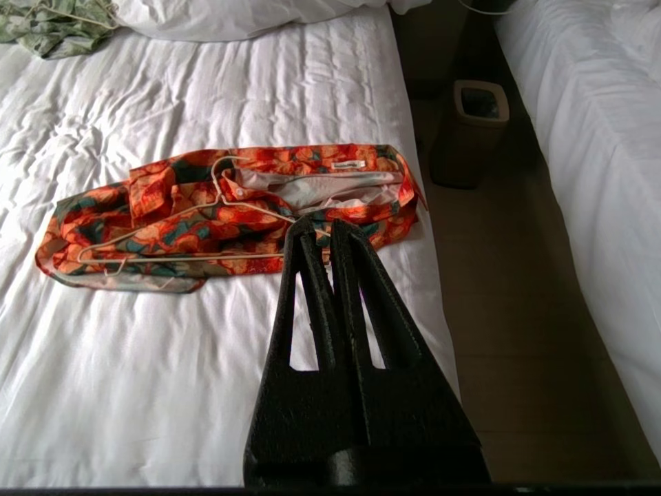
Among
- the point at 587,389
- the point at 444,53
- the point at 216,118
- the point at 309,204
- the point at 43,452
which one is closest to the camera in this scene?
the point at 43,452

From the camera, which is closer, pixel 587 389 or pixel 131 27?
pixel 131 27

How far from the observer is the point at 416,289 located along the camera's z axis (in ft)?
2.156

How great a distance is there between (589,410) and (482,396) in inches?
10.64

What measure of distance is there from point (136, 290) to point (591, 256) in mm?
981

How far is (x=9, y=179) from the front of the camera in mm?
733

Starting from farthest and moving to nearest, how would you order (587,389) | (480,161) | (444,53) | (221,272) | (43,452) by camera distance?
(444,53)
(480,161)
(587,389)
(221,272)
(43,452)

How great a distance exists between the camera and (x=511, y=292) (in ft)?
4.631

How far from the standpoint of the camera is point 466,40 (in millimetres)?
1771

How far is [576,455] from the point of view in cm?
112.6

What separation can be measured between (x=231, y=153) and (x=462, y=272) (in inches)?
36.20

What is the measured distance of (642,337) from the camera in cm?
89.1

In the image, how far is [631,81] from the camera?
1083mm

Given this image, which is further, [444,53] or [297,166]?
[444,53]

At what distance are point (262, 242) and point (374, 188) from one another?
8.51 inches

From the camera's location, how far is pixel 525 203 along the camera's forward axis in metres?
1.658

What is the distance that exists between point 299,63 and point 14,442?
34.88 inches

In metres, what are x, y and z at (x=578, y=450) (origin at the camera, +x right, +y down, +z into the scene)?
(0.603, 0.497, 1.133)

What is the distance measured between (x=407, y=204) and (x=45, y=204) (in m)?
0.599

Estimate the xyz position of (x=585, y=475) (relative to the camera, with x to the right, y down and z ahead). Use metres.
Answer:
(0.606, 0.544, 1.105)

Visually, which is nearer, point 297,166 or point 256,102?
point 297,166

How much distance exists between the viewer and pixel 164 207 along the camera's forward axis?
2.185 ft

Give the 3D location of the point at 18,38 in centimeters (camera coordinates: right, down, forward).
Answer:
(-72.8, -49.1, 97.6)
